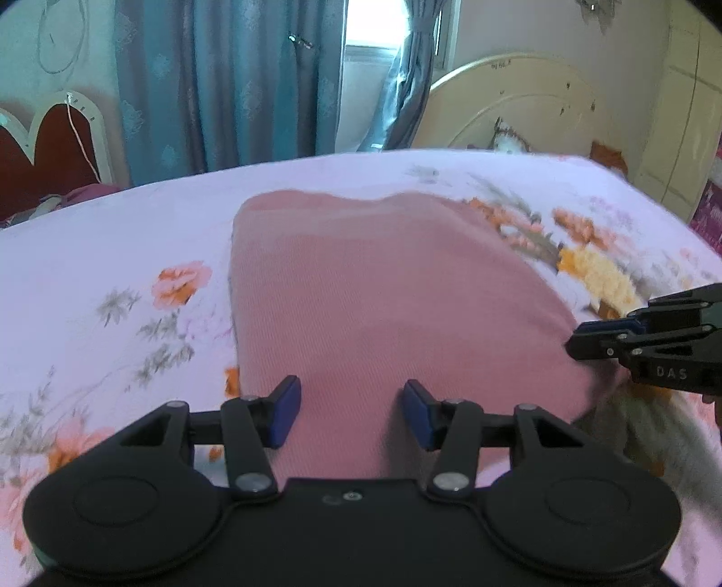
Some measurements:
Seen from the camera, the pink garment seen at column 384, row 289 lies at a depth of 213 mm.
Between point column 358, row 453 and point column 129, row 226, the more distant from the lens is point column 129, row 226.
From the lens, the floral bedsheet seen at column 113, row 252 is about 279 mm away.
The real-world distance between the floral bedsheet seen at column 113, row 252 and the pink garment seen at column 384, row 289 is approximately 280 mm.
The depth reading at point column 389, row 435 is 149 mm.
